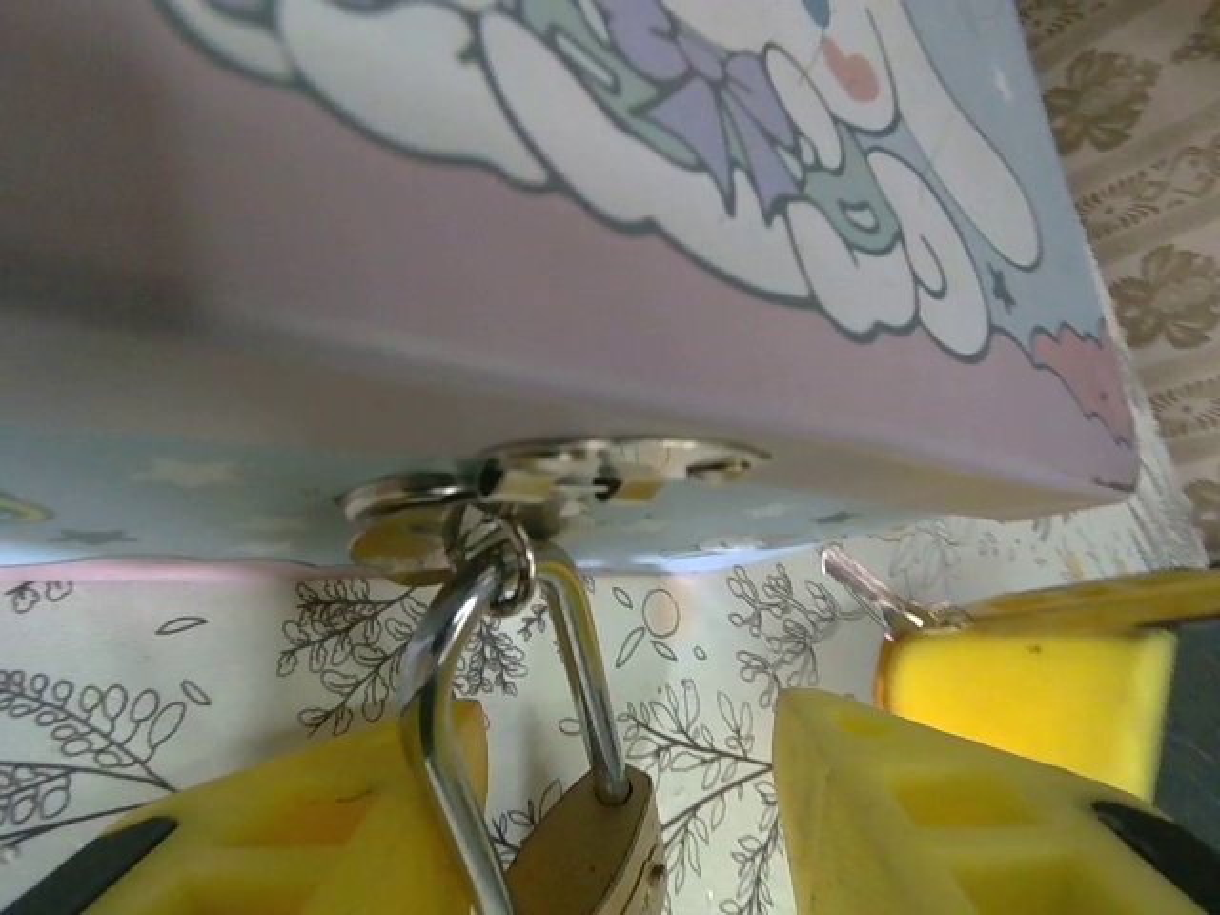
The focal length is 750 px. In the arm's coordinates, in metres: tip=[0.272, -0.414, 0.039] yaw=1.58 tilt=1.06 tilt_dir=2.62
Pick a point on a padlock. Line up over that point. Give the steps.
Padlock: at (588, 864)
Where the gripper would land: (521, 737)
Gap right in the picture ≈ 0.000 m
Gap up in the picture ≈ -0.015 m
Picture right, in the arm's axes = (cos(yaw), sin(yaw)) = (cos(1.58), sin(1.58)) = (-0.009, 1.000)
Picture up, in the arm's axes = (-sin(yaw), cos(yaw)) = (-1.000, -0.009)
Move = gap right × picture right + gap up × picture up = 0.000 × (-0.009, 1.000) + (-0.015) × (-1.000, -0.009) = (0.015, 0.000) m
Target = tip + move = (0.272, -0.414) + (0.015, 0.000) = (0.287, -0.414) m
Length of the move = √(0.015² + 0.000²) = 0.015 m
Lined up before moving (within 0.02 m)? 0.015 < 0.02, so yes
